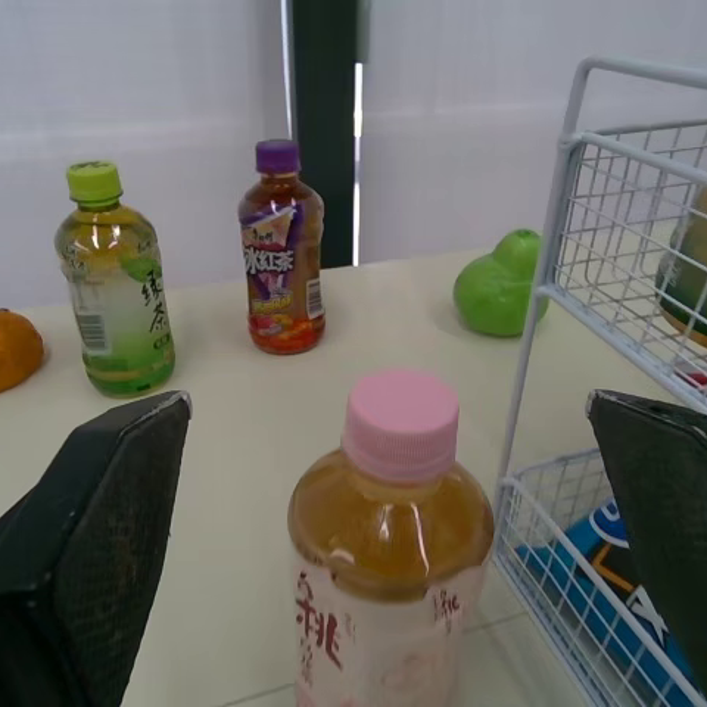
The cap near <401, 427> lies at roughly 14.4 centimeters from the camera.
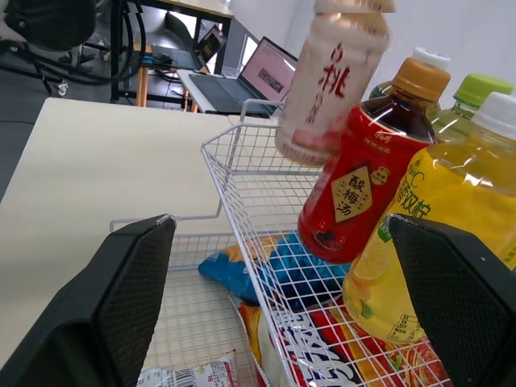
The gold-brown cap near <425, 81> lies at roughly 18.1 centimeters from the camera.
